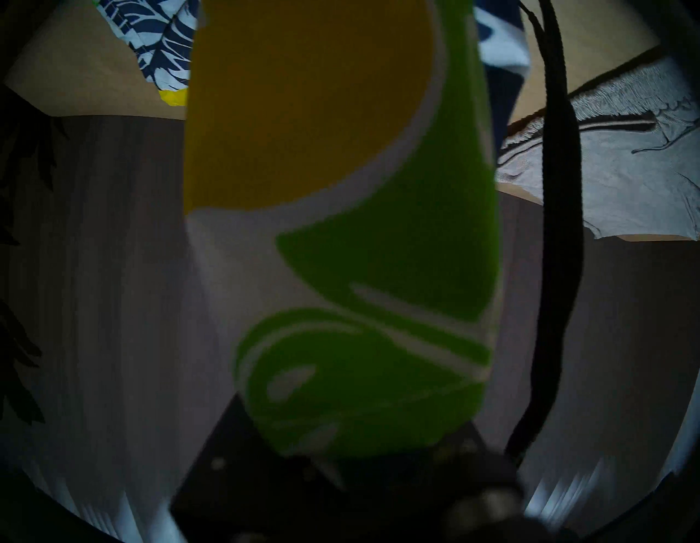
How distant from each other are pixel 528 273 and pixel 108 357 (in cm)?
158.4

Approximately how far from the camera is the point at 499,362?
1048mm

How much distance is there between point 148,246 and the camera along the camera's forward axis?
74.6 cm

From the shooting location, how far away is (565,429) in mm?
1201

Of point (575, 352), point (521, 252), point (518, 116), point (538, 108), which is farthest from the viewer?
point (575, 352)

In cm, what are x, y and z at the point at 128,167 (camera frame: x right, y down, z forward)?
(-67.1, -31.6, 71.7)

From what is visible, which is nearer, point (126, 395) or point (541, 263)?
point (126, 395)

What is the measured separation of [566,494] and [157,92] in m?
2.694

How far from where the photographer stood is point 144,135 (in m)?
0.720

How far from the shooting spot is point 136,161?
2.364ft

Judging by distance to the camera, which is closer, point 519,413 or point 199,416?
point 199,416

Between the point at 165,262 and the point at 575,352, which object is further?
the point at 575,352

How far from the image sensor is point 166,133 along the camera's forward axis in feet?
2.405

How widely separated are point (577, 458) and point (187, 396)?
7.149 ft

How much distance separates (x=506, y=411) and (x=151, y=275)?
1.481 meters

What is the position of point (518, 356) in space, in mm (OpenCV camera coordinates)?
(743, 373, 1065)

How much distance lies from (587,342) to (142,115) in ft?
6.016

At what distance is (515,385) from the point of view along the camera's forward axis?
3.527ft

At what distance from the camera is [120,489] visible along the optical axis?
0.758 metres

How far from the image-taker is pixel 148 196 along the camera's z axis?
0.736 m

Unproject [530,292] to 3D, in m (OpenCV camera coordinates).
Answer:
(0.776, 0.098, 1.052)

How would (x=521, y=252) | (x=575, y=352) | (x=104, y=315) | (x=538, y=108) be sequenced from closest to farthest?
(x=538, y=108), (x=104, y=315), (x=521, y=252), (x=575, y=352)

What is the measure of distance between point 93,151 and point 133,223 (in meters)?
0.291
